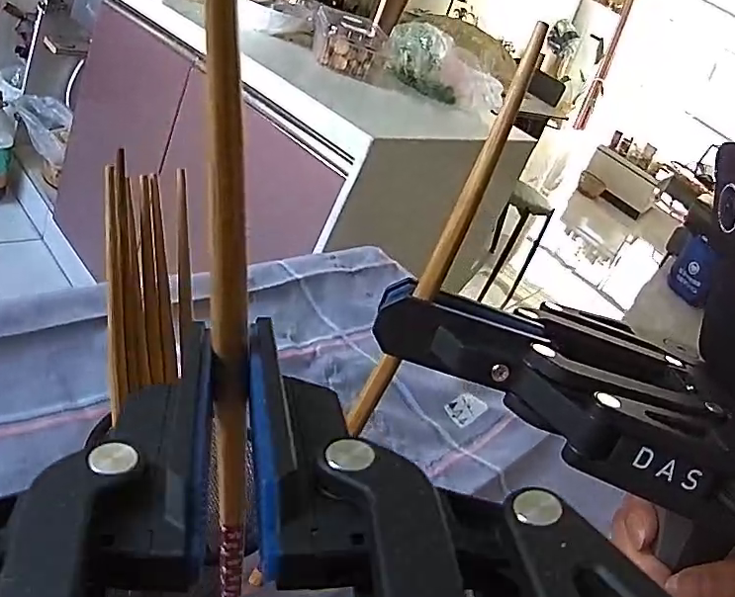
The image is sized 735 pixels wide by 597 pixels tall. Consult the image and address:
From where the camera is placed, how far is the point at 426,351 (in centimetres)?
17.9

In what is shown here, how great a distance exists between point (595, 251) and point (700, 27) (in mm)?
2858

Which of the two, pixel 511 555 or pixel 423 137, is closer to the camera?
pixel 511 555

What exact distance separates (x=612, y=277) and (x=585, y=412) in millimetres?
4408

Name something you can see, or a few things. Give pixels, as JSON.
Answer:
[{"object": "brown chopstick", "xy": [225, 136]}]

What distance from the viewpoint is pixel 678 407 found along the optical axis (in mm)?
168

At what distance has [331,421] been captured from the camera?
100 millimetres

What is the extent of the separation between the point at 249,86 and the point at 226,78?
0.906 metres

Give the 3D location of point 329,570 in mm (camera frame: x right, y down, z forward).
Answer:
(-3, 37, 76)

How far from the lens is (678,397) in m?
0.176

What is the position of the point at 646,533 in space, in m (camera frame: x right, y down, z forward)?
(0.101, 0.085, 0.187)

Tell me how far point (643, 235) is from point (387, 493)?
5.058 metres

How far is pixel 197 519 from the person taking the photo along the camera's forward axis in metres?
0.078

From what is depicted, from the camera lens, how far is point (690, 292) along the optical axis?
3.592 metres

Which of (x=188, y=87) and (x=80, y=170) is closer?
(x=188, y=87)

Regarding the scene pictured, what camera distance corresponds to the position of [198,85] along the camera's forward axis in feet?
3.346

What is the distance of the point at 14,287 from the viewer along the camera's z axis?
139.2 centimetres

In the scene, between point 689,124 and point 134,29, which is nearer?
point 134,29
